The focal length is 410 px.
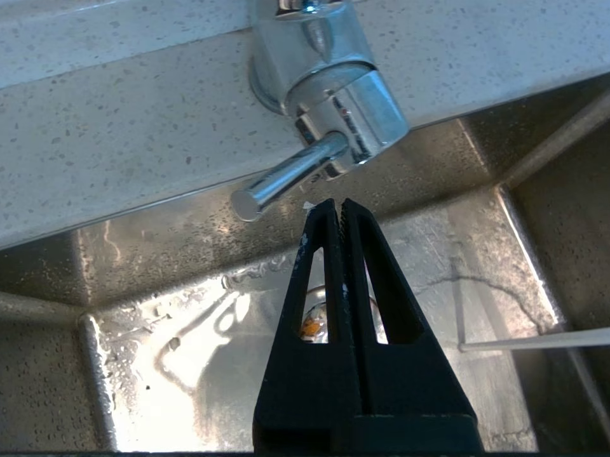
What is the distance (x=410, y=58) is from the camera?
283 mm

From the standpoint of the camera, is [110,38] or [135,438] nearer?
[110,38]

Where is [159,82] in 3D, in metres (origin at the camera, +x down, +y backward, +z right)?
(-0.095, -0.267, -0.095)

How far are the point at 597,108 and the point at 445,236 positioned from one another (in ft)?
0.622

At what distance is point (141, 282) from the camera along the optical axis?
1.324 feet

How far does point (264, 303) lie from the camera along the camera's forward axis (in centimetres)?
46.0

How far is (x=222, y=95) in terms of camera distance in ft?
0.880

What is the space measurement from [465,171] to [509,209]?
117mm

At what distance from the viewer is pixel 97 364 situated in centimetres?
42.9

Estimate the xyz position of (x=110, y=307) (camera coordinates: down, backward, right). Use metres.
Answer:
(0.086, -0.439, -0.211)

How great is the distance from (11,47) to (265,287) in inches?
12.13

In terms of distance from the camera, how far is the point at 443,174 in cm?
39.3

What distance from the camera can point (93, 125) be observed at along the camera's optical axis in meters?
0.257

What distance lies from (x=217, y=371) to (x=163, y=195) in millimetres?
251

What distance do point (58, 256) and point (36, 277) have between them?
0.041 meters

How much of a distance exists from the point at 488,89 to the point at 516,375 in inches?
12.46

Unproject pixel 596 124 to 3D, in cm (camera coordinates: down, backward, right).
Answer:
(-8.8, -34.9, 24.6)

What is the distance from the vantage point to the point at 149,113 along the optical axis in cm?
26.2

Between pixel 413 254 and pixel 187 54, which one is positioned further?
pixel 413 254

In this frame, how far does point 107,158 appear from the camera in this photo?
252 millimetres

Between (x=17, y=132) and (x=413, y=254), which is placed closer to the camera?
(x=17, y=132)
